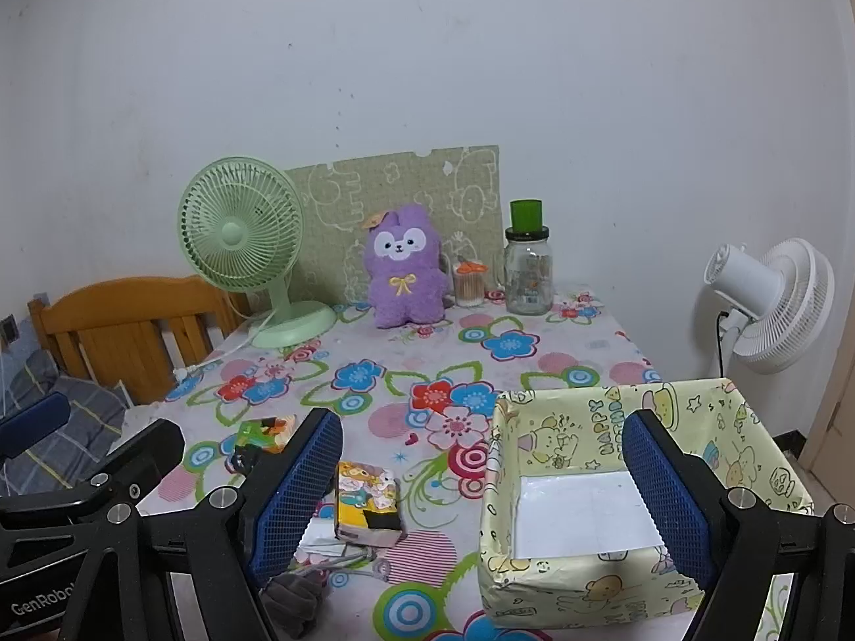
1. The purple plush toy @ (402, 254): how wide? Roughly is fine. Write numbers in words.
One hundred twenty-eight millimetres.
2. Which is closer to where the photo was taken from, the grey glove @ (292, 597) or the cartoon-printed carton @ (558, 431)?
The grey glove.
